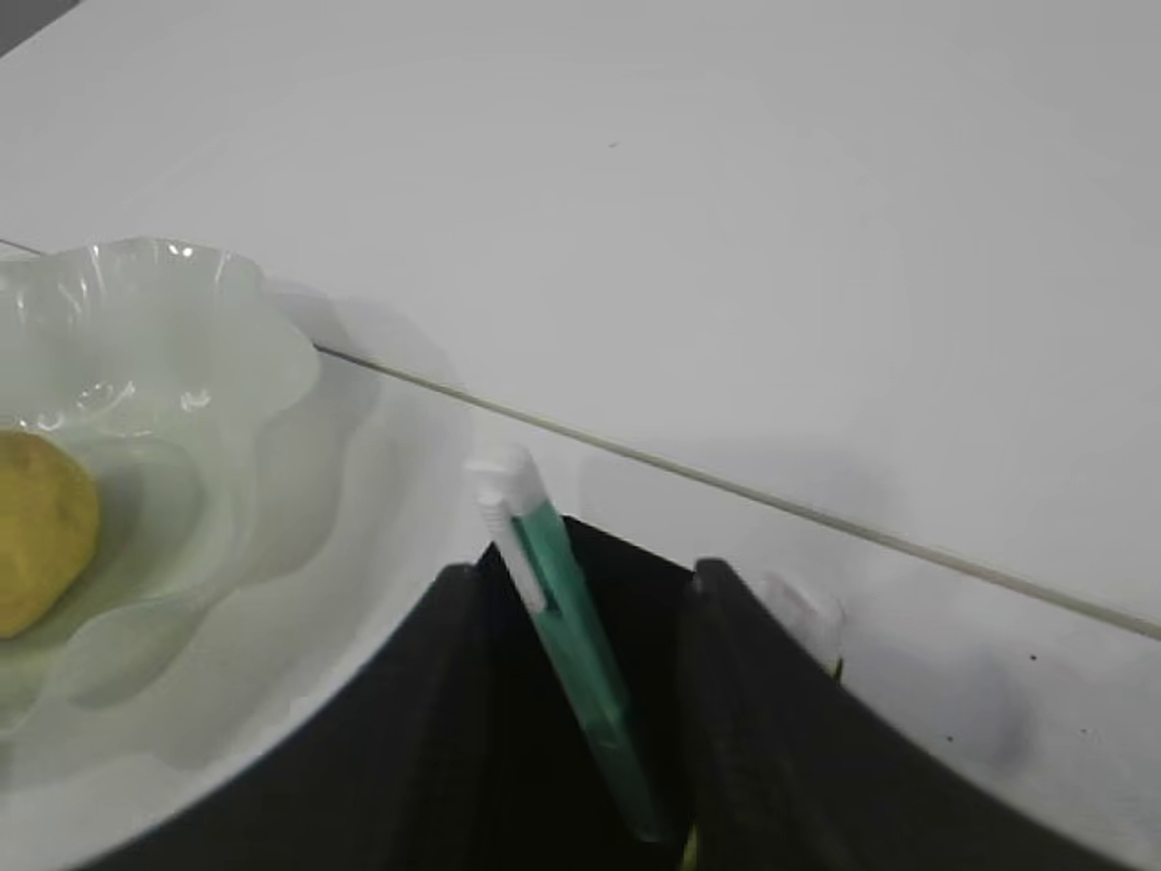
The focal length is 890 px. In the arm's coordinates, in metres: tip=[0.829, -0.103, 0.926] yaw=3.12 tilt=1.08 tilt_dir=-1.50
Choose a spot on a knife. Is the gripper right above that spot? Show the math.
Knife: at (565, 619)
Spot straight below the gripper: (656, 801)
Offset right in the picture ≈ -0.013 m
Offset up in the picture ≈ 0.026 m
Picture right, in the arm's axes = (cos(yaw), sin(yaw)) = (cos(3.12), sin(3.12)) = (-1.000, 0.022)
Picture up, in the arm's axes = (-sin(yaw), cos(yaw)) = (-0.022, -1.000)
Move = offset right × picture right + offset up × picture up = -0.013 × (-1.000, 0.022) + 0.026 × (-0.022, -1.000) = (0.012, -0.026) m
Target = tip + move = (0.829, -0.103) + (0.012, -0.026) = (0.841, -0.129) m
Distance to move = √(0.012² + (-0.026)²) = 0.029 m
Lined up (within 0.02 m)? 0.029 ≥ 0.02, so no
